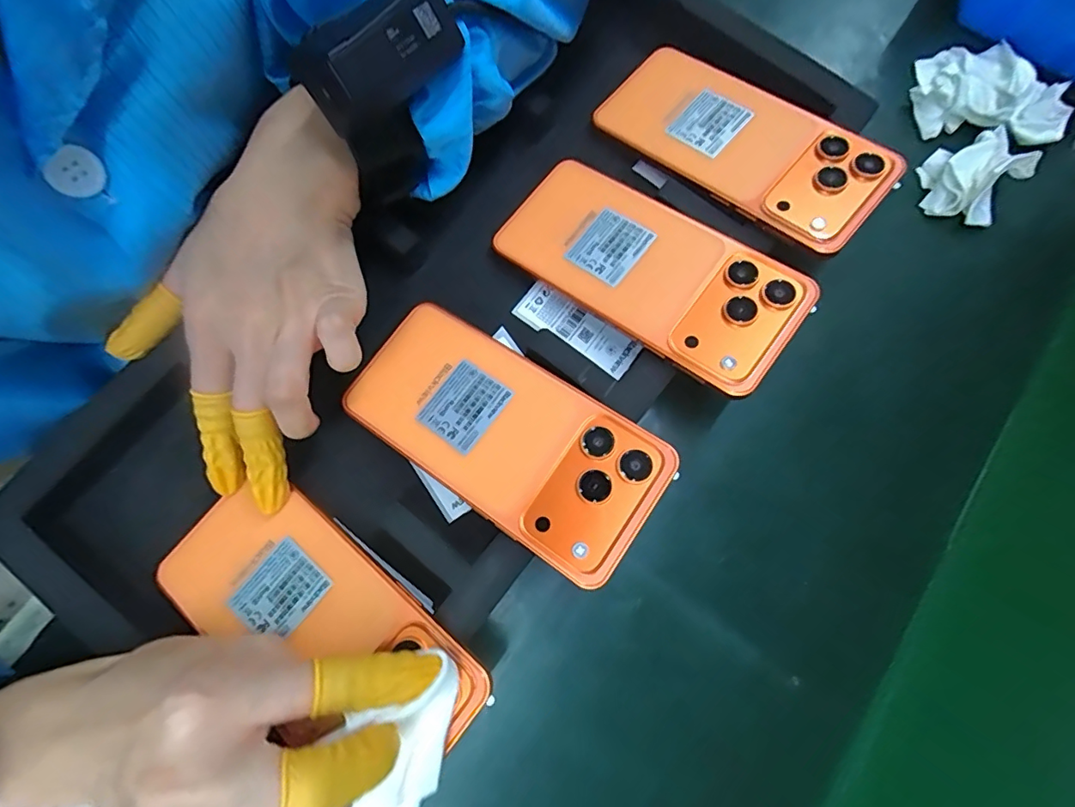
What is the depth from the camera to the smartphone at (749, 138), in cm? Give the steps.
Edge pixels: (626, 79), (874, 210)
True span across the line of sight ≈ 15.9 cm
Apparent span = sqrt((874 - 626)^2 + (210 - 79)^2) = 280 px
Focal length ≈ 510 px
Depth = focal length * true span / apparent span = 510 * 15.9 / 280 = 29.0 cm
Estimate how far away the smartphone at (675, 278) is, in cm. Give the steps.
Edge pixels: (523, 202), (786, 345)
True span across the line of sight ≈ 16.1 cm
Apparent span = sqrt((786 - 523)^2 + (345 - 202)^2) = 299 px
Depth = focal length * true span / apparent span = 510 * 16.1 / 299 = 27.5 cm
